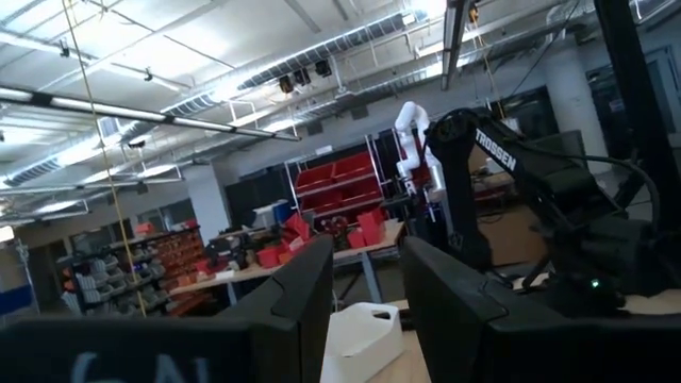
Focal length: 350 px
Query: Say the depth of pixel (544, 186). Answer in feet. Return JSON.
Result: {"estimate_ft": 1.4}
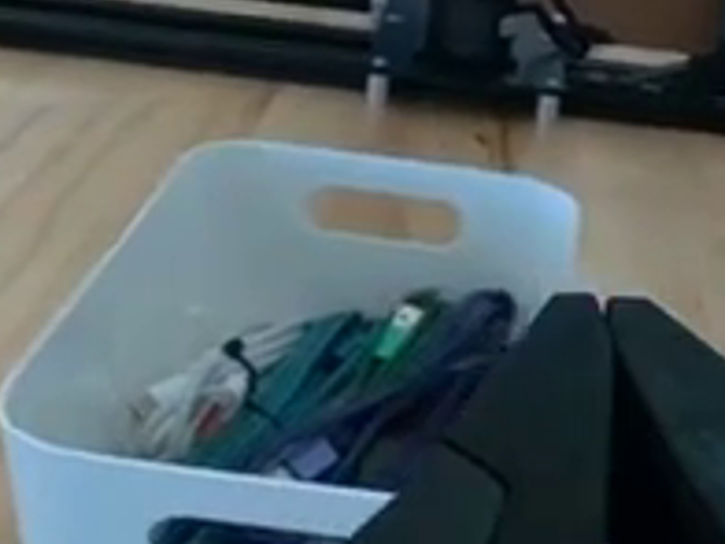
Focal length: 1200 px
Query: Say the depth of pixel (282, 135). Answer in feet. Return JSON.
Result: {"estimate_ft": 2.3}
